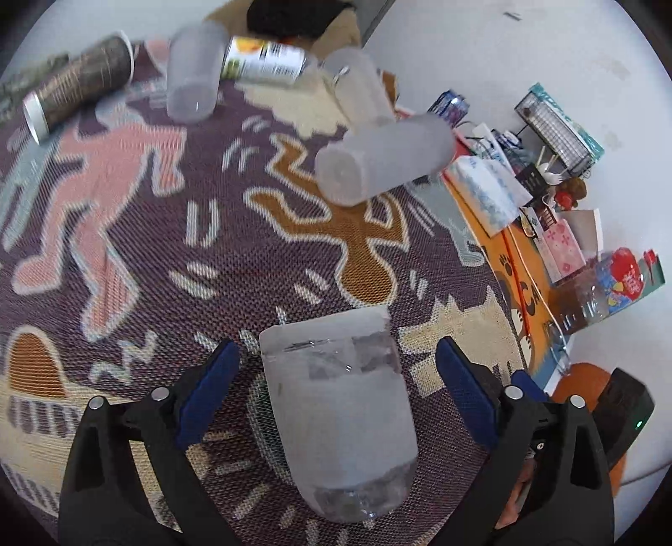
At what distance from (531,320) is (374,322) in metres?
0.40

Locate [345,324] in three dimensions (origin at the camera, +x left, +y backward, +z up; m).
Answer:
(-0.004, -0.106, -0.023)

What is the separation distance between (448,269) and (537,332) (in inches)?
10.47

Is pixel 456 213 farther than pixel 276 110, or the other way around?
pixel 456 213

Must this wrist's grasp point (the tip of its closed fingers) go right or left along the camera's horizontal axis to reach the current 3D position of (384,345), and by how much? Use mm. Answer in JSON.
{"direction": "right", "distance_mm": 21}

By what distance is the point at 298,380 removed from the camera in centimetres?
9.8

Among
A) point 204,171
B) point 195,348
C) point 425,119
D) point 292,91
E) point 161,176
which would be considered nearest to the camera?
point 195,348

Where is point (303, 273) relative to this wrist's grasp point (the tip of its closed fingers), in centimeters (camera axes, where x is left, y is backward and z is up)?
(2.3, -5.7, 3.2)

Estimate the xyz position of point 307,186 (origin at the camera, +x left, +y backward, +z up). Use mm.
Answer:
(27, -229, 76)

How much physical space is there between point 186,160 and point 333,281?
164 mm

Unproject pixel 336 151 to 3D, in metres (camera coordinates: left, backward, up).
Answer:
(0.000, -0.198, 0.097)

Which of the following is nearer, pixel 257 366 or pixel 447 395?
pixel 257 366

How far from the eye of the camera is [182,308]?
13.6 cm

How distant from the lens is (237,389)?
13.1 centimetres

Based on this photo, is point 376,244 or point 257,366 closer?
point 257,366

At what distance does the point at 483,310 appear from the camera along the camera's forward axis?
269 mm

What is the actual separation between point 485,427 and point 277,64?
399 mm

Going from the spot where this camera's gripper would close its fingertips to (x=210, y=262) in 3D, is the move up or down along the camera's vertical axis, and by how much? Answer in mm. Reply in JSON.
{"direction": "up", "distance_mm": 39}

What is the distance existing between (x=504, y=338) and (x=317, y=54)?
0.86 m

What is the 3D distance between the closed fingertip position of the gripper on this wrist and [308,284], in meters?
0.06

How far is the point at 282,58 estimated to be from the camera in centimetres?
25.4

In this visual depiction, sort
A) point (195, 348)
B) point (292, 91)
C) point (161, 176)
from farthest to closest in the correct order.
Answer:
1. point (292, 91)
2. point (161, 176)
3. point (195, 348)

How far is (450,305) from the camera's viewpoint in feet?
0.80

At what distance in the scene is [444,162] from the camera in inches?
11.65

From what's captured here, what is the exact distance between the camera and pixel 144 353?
113mm

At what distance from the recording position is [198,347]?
0.429 ft

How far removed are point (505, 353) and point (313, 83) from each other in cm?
47.7
